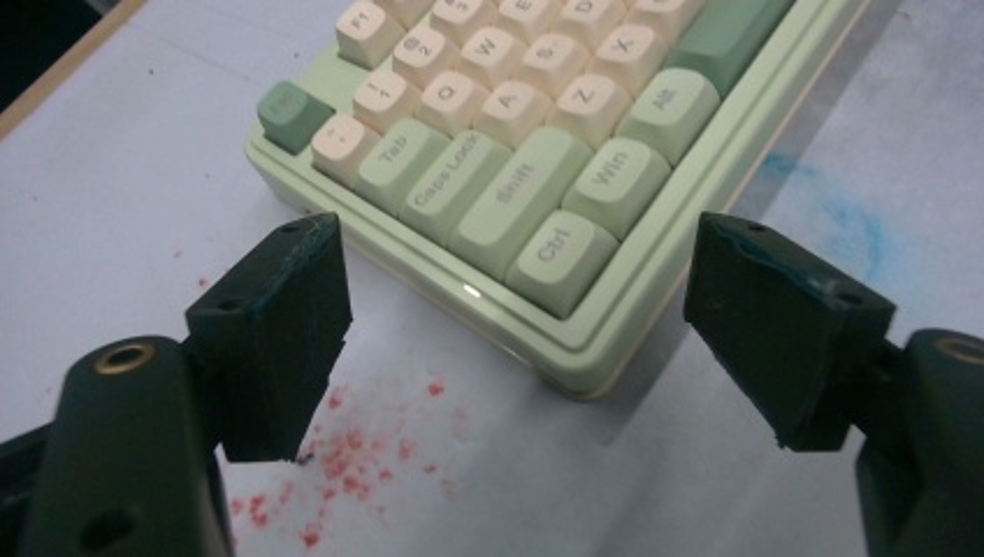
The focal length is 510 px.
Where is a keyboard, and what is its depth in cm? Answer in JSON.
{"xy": [518, 135], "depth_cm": 13.4}
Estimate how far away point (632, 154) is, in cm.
11.8
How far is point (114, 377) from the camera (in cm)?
6.7
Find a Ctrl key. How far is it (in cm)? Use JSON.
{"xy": [562, 261], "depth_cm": 11.2}
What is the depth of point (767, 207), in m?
0.13
